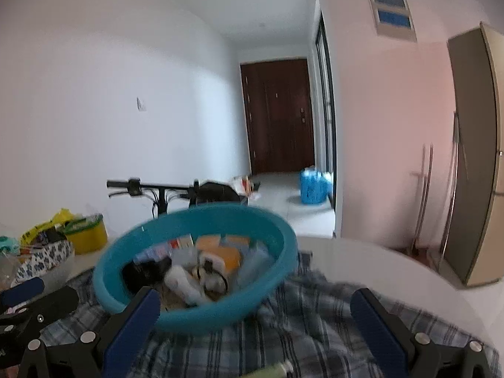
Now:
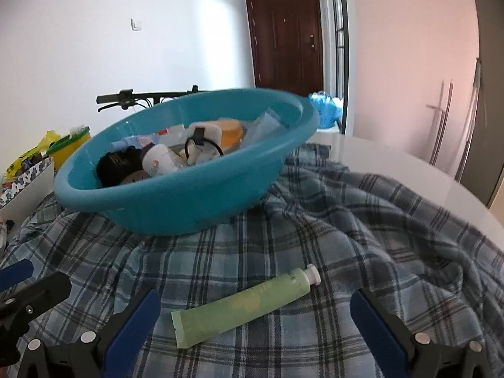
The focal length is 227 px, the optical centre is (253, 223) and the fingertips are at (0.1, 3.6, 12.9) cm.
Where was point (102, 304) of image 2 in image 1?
out of view
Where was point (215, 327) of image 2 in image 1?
out of view
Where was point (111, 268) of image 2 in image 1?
[144, 356]
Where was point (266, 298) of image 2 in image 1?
out of view
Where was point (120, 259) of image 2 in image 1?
[150, 350]
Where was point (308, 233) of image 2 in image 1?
[286, 337]
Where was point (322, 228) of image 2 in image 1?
[296, 336]
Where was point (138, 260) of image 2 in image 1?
[166, 352]
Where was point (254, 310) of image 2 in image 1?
out of view
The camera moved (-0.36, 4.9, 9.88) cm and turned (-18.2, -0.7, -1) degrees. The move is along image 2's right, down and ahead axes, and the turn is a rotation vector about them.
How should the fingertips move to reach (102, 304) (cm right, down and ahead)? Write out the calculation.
Same point in image 1: out of view, so can't triangulate
Depth by eye ≈ 16.8 cm
Right of the camera ≈ -14.2 cm
Down from the camera ≈ 7.6 cm
Offset = (right, down, depth) - fingertips = (-14.2, 7.6, 16.8) - (0.1, 3.6, 12.9) = (-14.3, 4.0, 3.9) cm
Between the fingers? no
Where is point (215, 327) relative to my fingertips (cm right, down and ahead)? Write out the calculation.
Same point in image 1: out of view, so can't triangulate
Depth by eye ≈ 15.1 cm
Right of the camera ≈ -2.8 cm
Down from the camera ≈ 7.5 cm
Offset = (right, down, depth) - fingertips = (-2.8, 7.5, 15.1) - (0.1, 3.6, 12.9) = (-2.9, 3.9, 2.2) cm
Between the fingers? no
